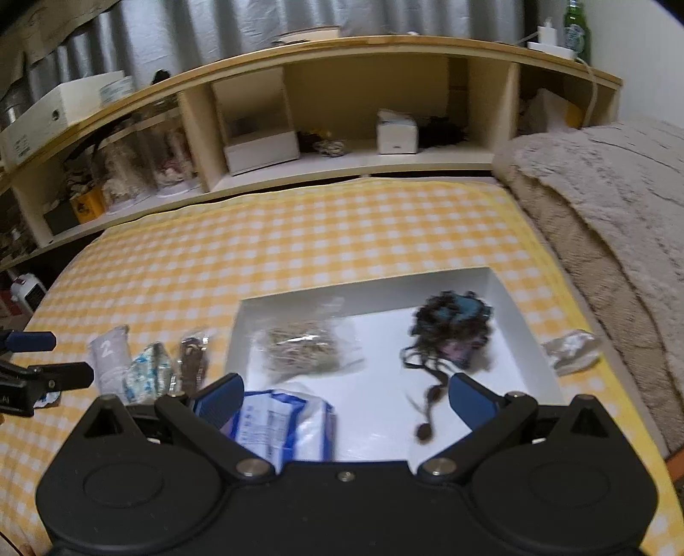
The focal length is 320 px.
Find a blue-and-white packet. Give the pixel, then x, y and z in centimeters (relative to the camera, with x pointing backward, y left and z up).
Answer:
(278, 423), at (-25.7, 6.2, -11.1)

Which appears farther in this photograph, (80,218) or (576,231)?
(80,218)

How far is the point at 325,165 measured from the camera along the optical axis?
2.250 ft

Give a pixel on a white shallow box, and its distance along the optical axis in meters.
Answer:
(505, 294), 0.351 meters

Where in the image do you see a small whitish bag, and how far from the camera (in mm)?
(571, 349), 316 mm

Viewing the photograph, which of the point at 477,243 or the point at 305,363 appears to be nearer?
the point at 305,363

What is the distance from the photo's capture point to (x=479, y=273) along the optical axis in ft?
1.253

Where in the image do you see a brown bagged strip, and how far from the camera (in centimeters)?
(192,359), 36.2 centimeters

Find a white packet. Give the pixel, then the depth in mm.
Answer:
(109, 355), 359 mm

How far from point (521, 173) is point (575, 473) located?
606mm

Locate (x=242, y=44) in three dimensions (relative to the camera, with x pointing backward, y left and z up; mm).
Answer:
(-655, 303, 718)

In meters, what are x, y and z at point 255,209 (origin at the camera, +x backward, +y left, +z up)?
(-0.610, 0.190, 0.175)

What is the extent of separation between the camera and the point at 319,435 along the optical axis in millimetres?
265

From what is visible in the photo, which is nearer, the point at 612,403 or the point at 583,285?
the point at 612,403

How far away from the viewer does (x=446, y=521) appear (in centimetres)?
4.1

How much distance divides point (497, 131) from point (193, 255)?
28.96 inches

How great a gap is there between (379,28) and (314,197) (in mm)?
593

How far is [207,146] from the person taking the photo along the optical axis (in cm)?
63.5

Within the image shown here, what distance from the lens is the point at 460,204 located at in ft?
1.848

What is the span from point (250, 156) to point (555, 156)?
0.663 meters

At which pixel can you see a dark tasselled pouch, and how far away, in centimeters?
(452, 324), 32.0 centimeters

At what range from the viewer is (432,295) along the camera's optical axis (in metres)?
0.398

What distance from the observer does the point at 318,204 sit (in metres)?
0.602
